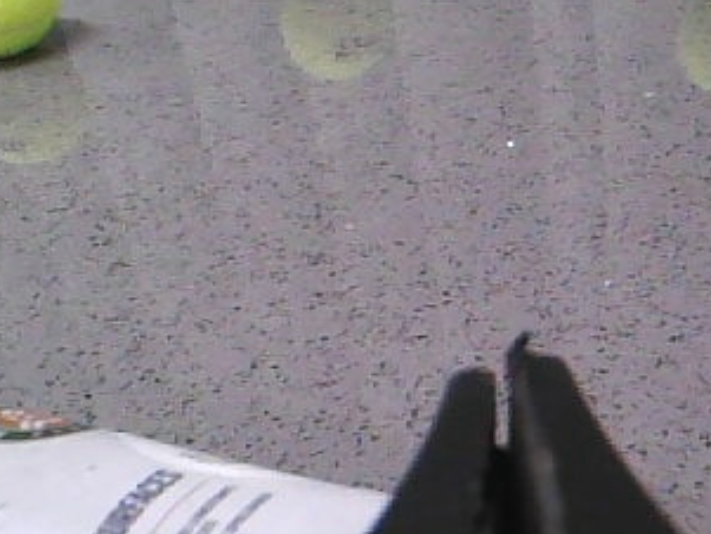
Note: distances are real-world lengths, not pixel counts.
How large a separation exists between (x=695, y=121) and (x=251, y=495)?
34.3 cm

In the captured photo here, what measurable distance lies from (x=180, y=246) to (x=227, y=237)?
1.8 centimetres

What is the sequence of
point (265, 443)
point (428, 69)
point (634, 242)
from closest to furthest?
point (265, 443)
point (634, 242)
point (428, 69)

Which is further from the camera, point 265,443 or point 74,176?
point 74,176

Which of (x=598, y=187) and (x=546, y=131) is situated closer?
(x=598, y=187)

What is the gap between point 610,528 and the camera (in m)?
0.083

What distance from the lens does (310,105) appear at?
547mm

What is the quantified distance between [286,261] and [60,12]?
322 millimetres

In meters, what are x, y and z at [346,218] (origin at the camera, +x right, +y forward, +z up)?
(-0.004, 0.459, 0.019)

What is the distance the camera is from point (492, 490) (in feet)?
0.303

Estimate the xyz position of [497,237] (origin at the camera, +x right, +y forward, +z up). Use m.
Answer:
(0.053, 0.433, 0.011)

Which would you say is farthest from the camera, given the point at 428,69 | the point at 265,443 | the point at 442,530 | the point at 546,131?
the point at 428,69

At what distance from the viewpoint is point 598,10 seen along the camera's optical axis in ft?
1.958

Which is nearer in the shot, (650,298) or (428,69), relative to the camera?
(650,298)

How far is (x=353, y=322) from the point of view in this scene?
1.321ft

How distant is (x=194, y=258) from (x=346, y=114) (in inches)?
4.77

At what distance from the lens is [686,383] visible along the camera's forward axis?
35.3cm

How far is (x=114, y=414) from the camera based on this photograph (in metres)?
0.383

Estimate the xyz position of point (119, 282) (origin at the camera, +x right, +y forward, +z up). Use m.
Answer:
(-0.086, 0.445, -0.005)

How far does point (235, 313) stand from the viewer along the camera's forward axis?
0.418m

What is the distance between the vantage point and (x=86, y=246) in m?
0.469

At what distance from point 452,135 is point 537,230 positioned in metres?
0.087

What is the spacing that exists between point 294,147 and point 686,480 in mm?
251
